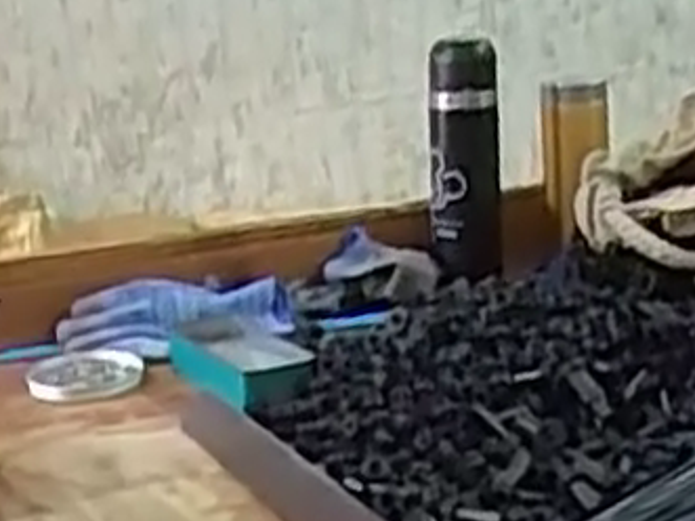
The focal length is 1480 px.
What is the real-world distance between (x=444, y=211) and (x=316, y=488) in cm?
47.4

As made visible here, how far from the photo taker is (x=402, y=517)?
845mm

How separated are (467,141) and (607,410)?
1.385 feet

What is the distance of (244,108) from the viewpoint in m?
2.946

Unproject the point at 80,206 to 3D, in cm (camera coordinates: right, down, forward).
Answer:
(-51.7, -10.4, 288.3)

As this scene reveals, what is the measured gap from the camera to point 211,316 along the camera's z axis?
1.271 meters

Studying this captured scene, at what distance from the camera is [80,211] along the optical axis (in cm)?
292.5

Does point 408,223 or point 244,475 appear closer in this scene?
point 244,475

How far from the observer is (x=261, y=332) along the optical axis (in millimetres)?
1238

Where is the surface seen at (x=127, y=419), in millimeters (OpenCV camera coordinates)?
(-165, 118, 1113)

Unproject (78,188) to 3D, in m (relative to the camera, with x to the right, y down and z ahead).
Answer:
(-0.510, -0.138, 2.823)

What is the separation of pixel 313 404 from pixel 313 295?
0.283m

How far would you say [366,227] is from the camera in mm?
1338

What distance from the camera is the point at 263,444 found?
996 mm

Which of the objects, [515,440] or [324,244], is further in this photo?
[324,244]

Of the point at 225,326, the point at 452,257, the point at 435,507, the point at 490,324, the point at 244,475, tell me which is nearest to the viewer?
the point at 435,507

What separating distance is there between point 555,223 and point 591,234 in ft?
0.468

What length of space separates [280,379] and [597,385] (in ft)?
0.804

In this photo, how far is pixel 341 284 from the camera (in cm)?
132.0

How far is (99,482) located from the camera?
990mm

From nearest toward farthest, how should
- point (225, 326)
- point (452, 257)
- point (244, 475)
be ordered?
1. point (244, 475)
2. point (225, 326)
3. point (452, 257)

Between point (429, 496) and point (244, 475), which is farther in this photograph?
point (244, 475)

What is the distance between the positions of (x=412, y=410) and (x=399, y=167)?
6.230 ft
